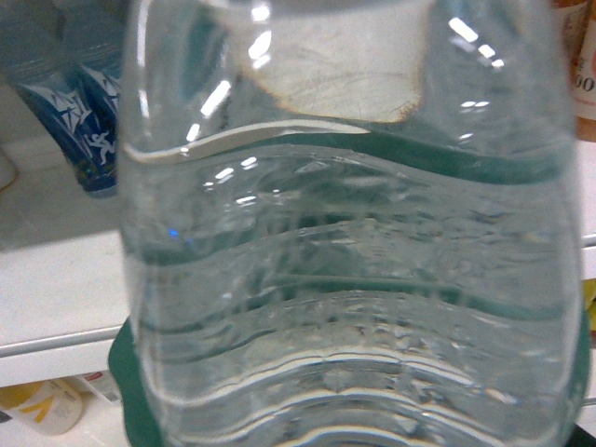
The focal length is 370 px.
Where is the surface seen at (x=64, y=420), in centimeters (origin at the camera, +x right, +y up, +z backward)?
(-35.1, -27.6, -54.2)

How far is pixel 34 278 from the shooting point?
0.377 metres

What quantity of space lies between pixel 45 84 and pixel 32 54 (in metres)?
0.028

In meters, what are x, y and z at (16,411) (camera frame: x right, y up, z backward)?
(-0.378, -0.235, -0.488)

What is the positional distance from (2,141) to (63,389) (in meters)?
0.372

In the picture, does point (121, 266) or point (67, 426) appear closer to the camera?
point (121, 266)

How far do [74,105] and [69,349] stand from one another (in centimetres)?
25.4

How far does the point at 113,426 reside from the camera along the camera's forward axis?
55.4cm

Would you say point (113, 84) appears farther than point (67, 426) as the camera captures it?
No

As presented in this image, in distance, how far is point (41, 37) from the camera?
1.195ft

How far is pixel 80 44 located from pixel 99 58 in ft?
0.078

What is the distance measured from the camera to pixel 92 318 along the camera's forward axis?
0.318m

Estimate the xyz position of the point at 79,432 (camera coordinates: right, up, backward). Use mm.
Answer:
(-336, -300, -554)

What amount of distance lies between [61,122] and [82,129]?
2.0 cm

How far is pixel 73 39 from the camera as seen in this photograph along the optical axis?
14.37 inches

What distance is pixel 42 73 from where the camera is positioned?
1.221 feet

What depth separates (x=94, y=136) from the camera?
42.1cm

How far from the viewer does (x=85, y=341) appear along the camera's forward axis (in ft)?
1.010

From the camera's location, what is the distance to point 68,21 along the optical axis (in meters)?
0.360

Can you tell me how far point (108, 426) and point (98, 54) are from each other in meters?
0.512
